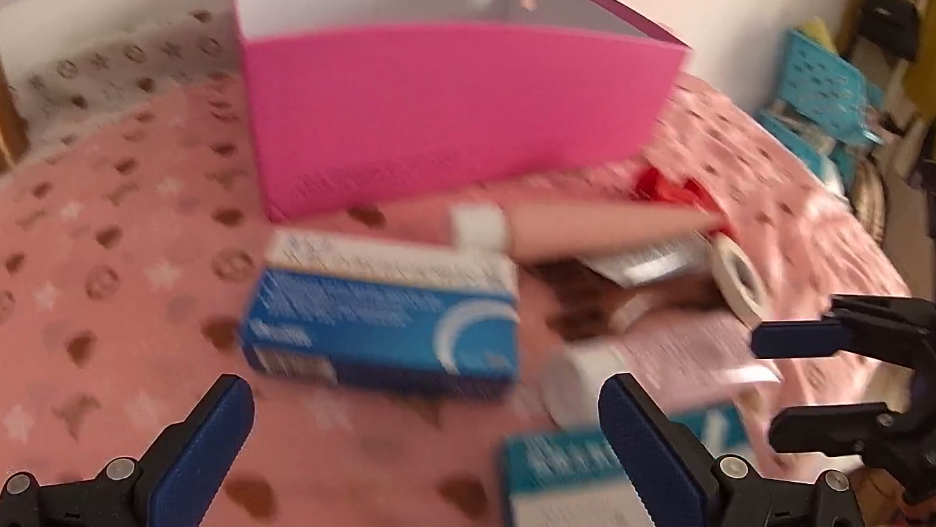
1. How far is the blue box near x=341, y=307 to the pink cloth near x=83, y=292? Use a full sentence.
The direct distance between the blue box near x=341, y=307 and the pink cloth near x=83, y=292 works out to 0.152 metres.
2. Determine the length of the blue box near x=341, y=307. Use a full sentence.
From one end to the other, the blue box near x=341, y=307 is roughly 0.105 metres.
